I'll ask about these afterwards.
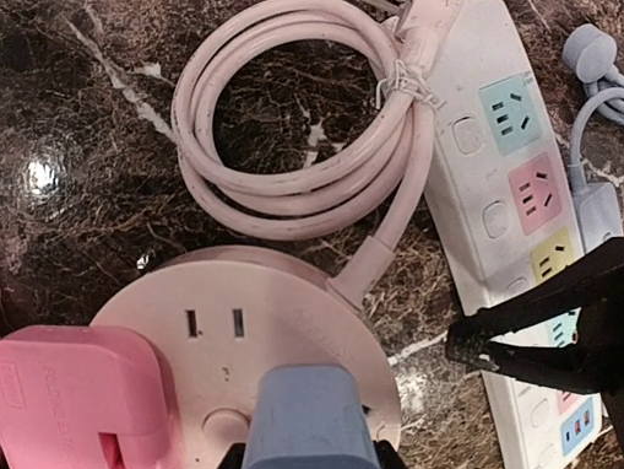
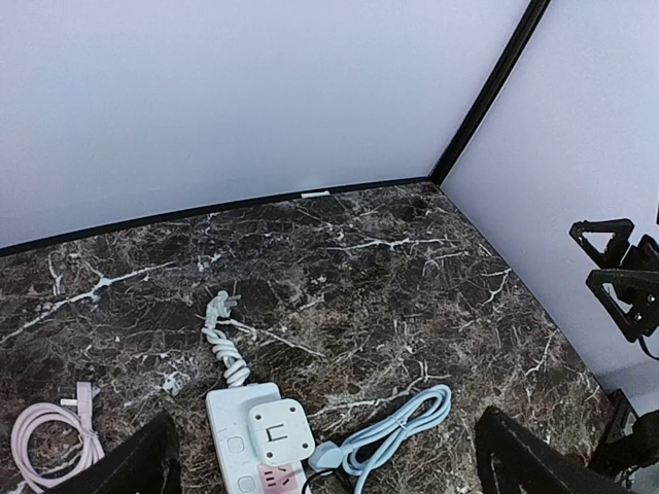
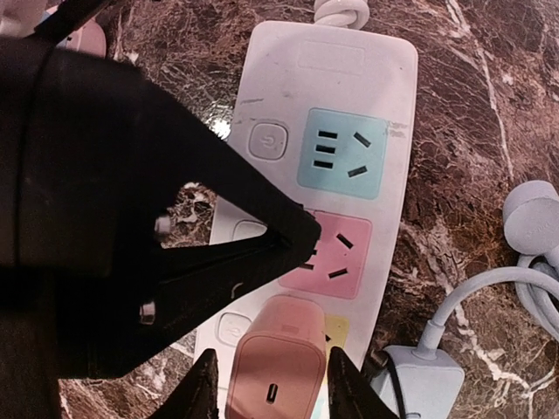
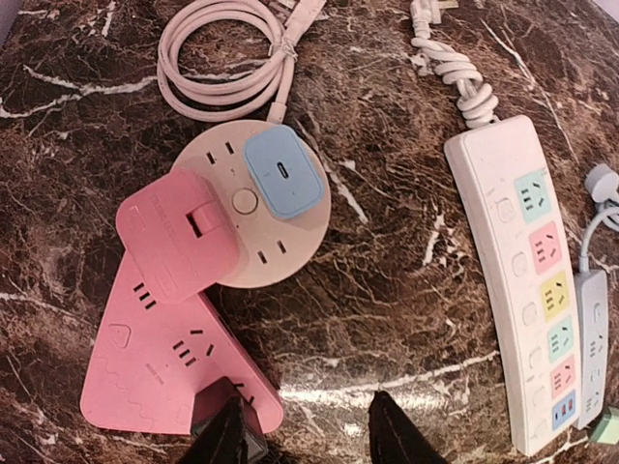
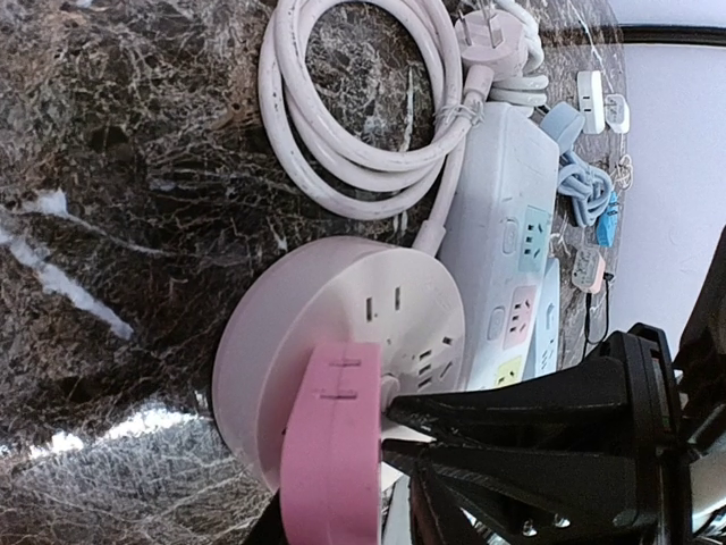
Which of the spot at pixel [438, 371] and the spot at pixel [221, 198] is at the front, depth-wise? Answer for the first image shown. spot at pixel [221, 198]
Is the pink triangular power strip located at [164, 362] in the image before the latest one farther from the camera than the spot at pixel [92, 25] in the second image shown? no
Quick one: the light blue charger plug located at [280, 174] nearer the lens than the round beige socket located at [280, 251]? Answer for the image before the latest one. yes
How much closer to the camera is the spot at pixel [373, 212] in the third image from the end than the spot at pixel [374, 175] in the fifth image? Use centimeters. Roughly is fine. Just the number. 2
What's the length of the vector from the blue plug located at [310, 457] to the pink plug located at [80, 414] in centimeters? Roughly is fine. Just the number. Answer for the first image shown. 6
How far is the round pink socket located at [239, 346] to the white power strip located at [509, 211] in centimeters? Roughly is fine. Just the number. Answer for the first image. 14
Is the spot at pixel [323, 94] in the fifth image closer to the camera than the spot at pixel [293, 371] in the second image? yes
